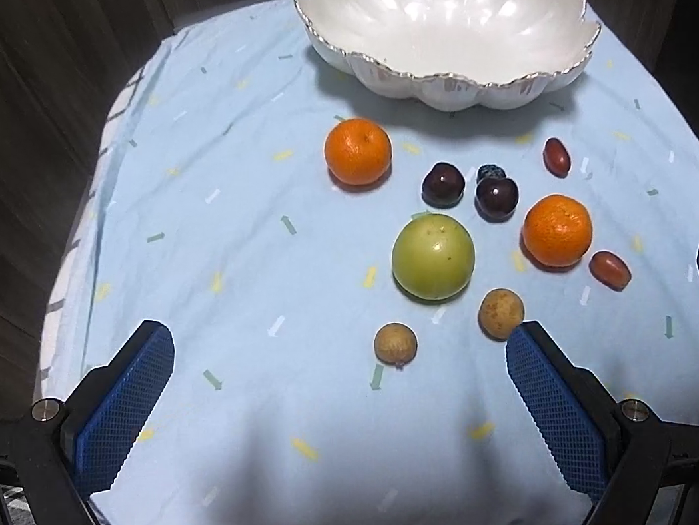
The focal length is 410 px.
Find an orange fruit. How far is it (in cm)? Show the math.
Location: (357, 150)
Edges: (357, 118), (357, 186)
Apparent span = 186 − 118 = 68 px
True span ≈ 4.7 cm
Depth = focal length × true span ÷ apparent span = 410 × 4.7 ÷ 68 = 28.3 cm
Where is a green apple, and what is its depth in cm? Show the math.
Location: (435, 247)
Edges: (433, 213), (433, 300)
Apparent span = 300 − 213 = 87 px
True span ≈ 4.8 cm
Depth = focal length × true span ÷ apparent span = 410 × 4.8 ÷ 87 = 22.6 cm
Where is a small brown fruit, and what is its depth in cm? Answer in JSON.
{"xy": [502, 313], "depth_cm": 20.5}
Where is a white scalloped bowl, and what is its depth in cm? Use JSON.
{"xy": [453, 30], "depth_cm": 39.9}
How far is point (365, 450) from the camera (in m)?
0.185
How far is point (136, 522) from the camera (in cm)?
16.2
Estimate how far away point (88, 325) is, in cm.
23.9
